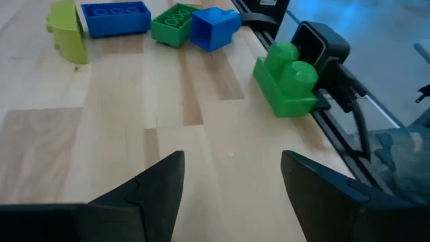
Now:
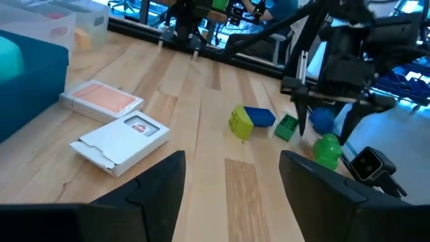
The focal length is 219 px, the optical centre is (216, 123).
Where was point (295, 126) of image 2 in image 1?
[188, 18]
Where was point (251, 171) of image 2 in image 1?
[70, 121]
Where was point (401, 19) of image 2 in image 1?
moved
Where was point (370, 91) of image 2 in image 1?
out of view
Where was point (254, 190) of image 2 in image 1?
[59, 163]
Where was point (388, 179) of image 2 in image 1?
[337, 71]
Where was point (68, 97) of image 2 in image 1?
out of view
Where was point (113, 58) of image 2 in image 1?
out of view
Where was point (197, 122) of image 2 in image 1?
out of view
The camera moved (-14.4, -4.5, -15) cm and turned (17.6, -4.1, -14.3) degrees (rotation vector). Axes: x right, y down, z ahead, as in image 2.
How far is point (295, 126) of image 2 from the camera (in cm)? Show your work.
In image 1: (188, 18)
Lens distortion: small
With the camera's turn undone = (188, 18) rotated by (-17.6, 4.1, 14.3) degrees = (222, 90)
Parallax in x = 222 - 295 = -73 px
Pixels from centre = 222 - 216 = 6 px
Depth = (focal length * move right - pixels from centre * move ahead) / parallax = (219 * (-14.4) - 6 * (-15)) / (-73) = (-3153.6 - (-90)) / (-73) = -3063.6 / (-73) = 42.0 cm
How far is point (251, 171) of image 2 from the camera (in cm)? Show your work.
In image 1: (70, 121)
Lens distortion: small
With the camera's turn undone = (70, 121) rotated by (-17.6, 4.1, 14.3) degrees = (86, 154)
Parallax in x = 86 - 251 = -165 px
Pixels from centre = 86 - 216 = -130 px
Depth = (focal length * move right - pixels from centre * move ahead) / parallax = (219 * (-14.4) - (-130) * (-15)) / (-165) = (-3153.6 - 1950) / (-165) = -5103.6 / (-165) = 30.9 cm
